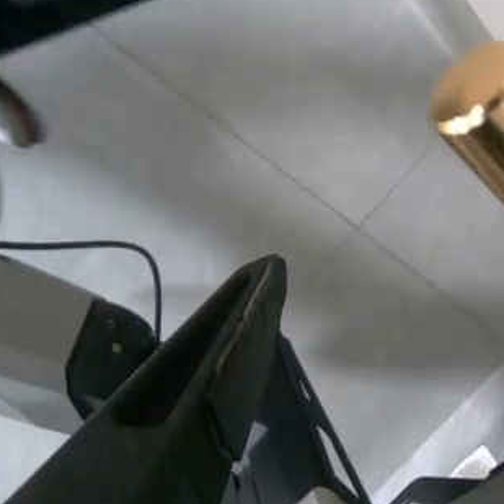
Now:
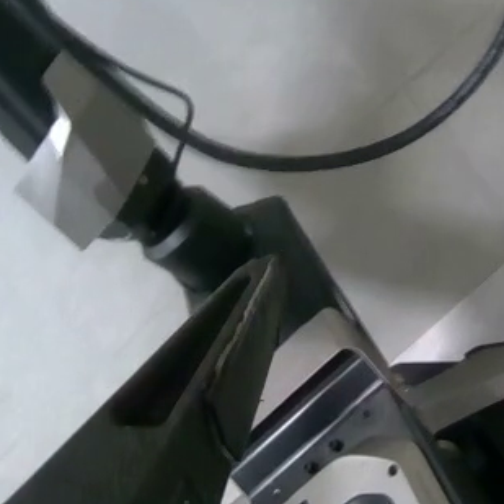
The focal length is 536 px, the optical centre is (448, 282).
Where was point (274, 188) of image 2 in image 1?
hidden
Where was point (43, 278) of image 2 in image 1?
out of view
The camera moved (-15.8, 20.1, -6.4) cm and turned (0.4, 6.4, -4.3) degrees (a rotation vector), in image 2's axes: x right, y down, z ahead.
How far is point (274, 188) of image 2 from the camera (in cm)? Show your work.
Same point in image 1: hidden, so can't triangulate
Depth by eye ≈ 67.8 cm
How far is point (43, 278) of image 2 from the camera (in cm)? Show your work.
Same point in image 1: out of view, so can't triangulate
Depth by eye ≈ 58.8 cm
